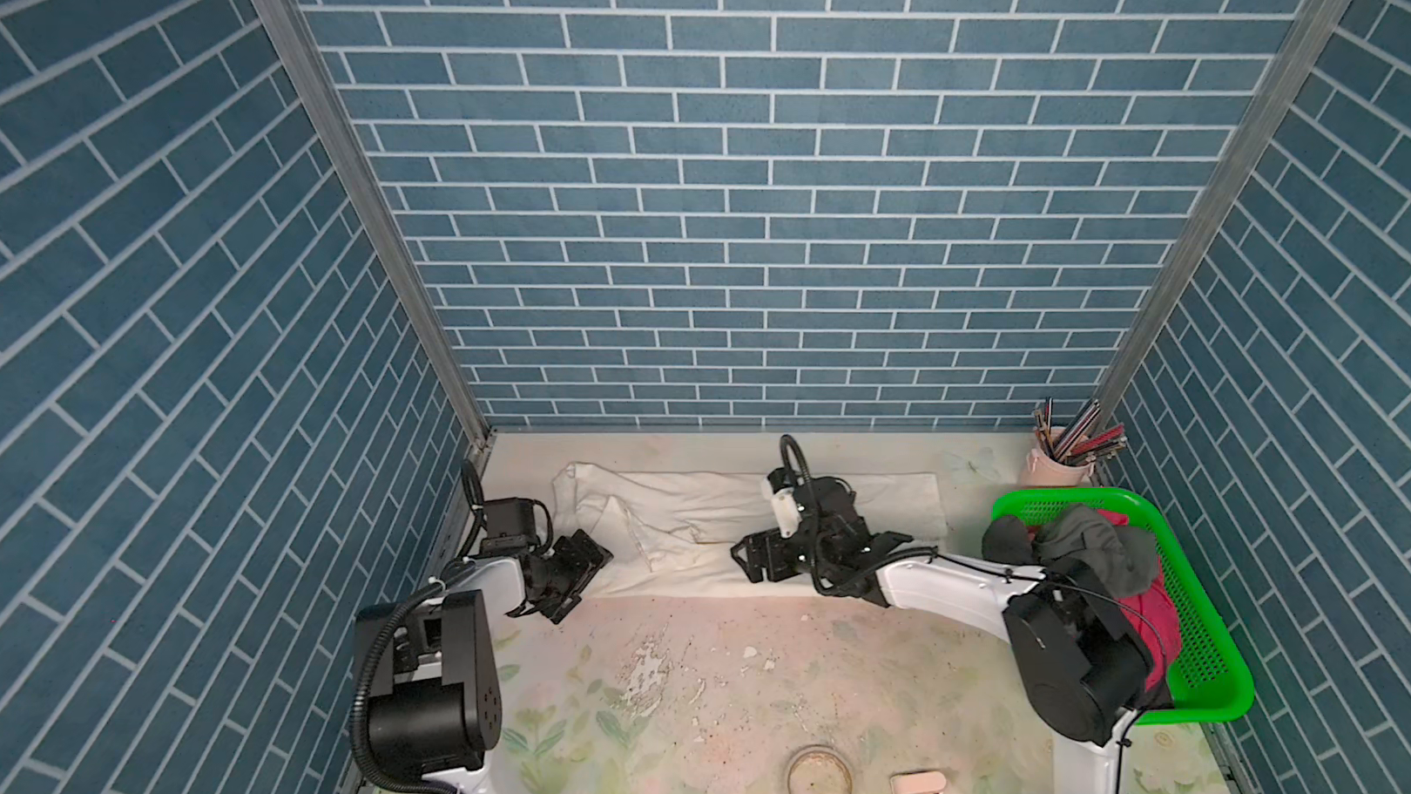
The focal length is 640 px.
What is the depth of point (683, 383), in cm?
119.1
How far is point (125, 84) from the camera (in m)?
0.565
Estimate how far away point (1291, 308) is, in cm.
80.4
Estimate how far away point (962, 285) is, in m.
1.029
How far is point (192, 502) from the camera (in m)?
0.635
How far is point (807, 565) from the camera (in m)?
0.824
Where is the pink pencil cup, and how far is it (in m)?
(1038, 470), 1.065 m
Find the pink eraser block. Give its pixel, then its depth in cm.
(906, 785), 79.9 cm
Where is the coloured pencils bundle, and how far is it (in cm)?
(1078, 437), 107.1 cm
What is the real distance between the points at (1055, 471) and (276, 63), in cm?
119.6
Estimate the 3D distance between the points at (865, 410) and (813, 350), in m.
0.185
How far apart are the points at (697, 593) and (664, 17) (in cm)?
76.0
